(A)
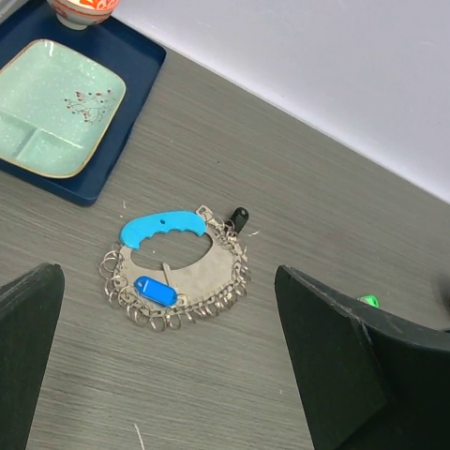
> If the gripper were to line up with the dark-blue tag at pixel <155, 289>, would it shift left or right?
left
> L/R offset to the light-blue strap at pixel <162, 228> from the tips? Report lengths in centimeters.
left by 1.2 cm
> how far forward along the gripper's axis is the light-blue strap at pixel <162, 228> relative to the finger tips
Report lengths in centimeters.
19.7 cm
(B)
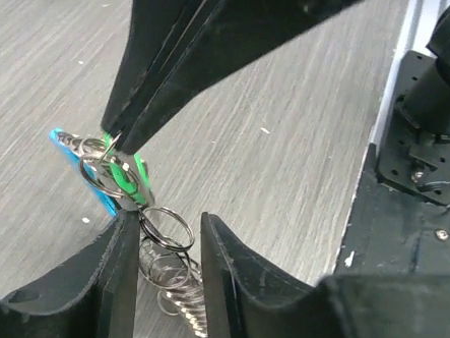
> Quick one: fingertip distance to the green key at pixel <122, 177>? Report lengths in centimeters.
2.4 cm
